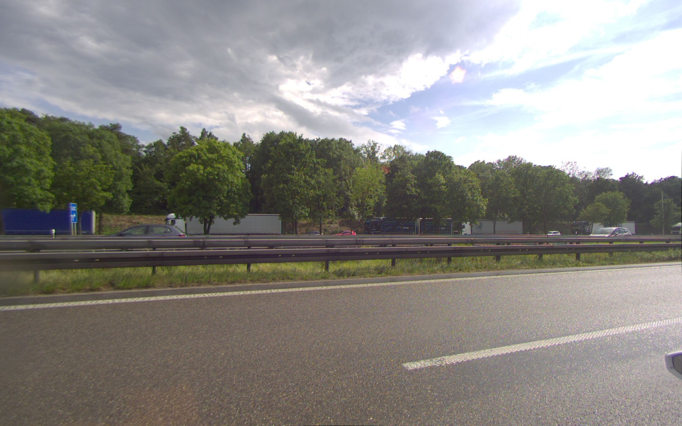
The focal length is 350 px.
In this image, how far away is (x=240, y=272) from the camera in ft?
25.4

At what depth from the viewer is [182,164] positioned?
32642 millimetres

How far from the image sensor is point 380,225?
2523 inches

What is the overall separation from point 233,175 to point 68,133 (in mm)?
33706

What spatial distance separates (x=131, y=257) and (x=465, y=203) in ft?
144

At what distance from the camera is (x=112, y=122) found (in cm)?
7172

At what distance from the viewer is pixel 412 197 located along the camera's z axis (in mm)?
45952

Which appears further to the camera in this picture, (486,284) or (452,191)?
(452,191)

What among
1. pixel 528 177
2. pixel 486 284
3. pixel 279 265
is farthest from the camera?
pixel 528 177

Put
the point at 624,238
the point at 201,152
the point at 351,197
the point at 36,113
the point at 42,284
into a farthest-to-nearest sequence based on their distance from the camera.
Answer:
the point at 36,113 → the point at 351,197 → the point at 201,152 → the point at 624,238 → the point at 42,284

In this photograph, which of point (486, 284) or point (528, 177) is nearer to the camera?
point (486, 284)

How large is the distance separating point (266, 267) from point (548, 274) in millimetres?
7446

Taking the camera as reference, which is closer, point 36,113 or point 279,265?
point 279,265

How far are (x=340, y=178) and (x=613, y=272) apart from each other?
4151cm

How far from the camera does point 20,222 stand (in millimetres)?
40609

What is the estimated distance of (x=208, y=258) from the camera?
768 centimetres

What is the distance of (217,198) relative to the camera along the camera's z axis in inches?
1362

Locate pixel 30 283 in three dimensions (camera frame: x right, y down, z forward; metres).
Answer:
(-5.64, 1.18, 6.31)

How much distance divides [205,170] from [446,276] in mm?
28261

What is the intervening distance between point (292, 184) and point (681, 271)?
3137 centimetres

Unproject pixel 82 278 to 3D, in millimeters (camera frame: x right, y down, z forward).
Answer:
(-5035, 1172, 6734)

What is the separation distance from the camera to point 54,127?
166 feet

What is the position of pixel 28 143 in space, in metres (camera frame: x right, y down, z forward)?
(-27.27, -6.00, 30.25)
